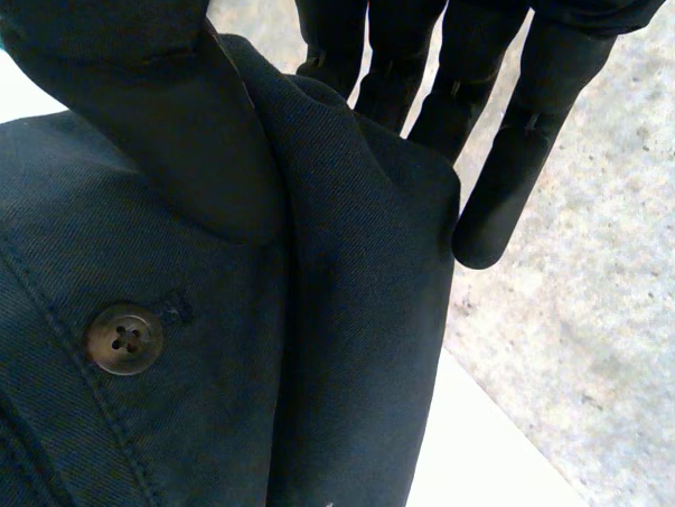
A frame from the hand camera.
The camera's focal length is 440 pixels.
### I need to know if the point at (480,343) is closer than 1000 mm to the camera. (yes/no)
Yes

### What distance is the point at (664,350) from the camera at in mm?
Roughly 547 mm

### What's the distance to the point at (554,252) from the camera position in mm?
Roughly 600 mm

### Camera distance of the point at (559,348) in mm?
Roughly 611 mm

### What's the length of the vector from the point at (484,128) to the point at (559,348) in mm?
Roughly 326 mm

